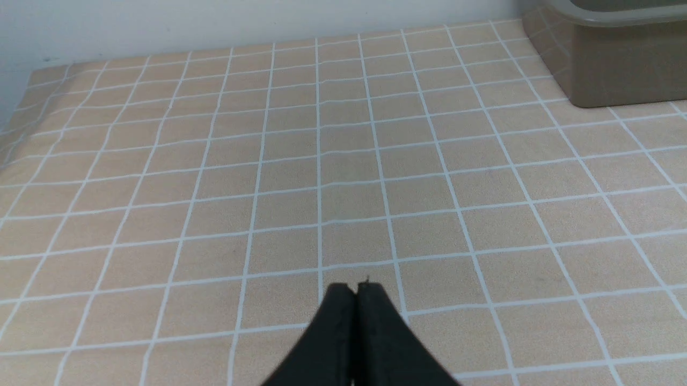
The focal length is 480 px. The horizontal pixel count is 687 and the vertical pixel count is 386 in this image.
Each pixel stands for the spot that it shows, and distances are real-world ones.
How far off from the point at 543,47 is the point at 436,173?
181mm

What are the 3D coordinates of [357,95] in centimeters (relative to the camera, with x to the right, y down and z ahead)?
(1.1, -9.4, 43.9)

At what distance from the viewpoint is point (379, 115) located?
1.355 feet

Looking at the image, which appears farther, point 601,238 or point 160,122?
point 160,122

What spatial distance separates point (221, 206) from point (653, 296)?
270 millimetres

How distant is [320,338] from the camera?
88 millimetres

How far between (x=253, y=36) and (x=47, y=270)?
32.6cm

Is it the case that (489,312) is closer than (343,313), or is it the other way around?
(343,313)

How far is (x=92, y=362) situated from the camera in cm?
26.0

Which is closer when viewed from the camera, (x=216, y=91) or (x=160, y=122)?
(x=160, y=122)

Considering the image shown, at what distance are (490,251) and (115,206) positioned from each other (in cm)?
26.2

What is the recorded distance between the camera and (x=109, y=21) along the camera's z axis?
51.1 centimetres

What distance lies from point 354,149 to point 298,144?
4.7 cm

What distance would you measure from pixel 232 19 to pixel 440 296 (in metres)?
0.39

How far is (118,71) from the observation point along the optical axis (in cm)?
51.0

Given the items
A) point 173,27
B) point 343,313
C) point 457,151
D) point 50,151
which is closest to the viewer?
point 343,313

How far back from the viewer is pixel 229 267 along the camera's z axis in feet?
0.99

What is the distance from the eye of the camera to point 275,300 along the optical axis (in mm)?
281

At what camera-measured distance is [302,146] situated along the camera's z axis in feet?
1.27

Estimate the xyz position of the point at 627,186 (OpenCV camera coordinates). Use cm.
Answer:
(18.5, -0.8, 32.1)

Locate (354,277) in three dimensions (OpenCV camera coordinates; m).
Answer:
(0.005, 0.047, 0.288)

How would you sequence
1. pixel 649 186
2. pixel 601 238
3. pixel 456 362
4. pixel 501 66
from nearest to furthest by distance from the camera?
pixel 456 362 < pixel 601 238 < pixel 649 186 < pixel 501 66

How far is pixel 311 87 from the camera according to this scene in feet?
1.49
